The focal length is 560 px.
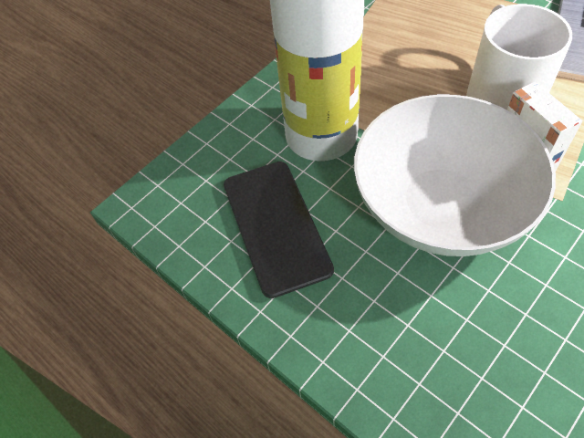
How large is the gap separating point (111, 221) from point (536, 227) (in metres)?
0.463

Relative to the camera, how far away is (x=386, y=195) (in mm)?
609

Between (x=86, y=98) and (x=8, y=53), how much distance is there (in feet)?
1.543

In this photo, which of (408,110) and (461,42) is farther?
(461,42)

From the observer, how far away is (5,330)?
1600 mm

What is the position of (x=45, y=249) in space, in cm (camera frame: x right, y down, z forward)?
(-77.1, 9.6, 174.1)

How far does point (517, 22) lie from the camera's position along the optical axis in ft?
2.123

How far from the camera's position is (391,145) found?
0.628m

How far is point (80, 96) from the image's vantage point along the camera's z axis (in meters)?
2.104

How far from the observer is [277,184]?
2.071ft

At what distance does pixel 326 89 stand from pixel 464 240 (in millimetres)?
210

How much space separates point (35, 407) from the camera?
0.520 m

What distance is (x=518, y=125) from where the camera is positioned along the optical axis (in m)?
0.590

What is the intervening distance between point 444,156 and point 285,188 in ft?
0.612

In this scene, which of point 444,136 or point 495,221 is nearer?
point 495,221

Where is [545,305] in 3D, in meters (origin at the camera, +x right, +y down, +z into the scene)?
(0.246, 0.084, 0.541)

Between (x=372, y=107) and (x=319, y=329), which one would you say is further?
(x=372, y=107)
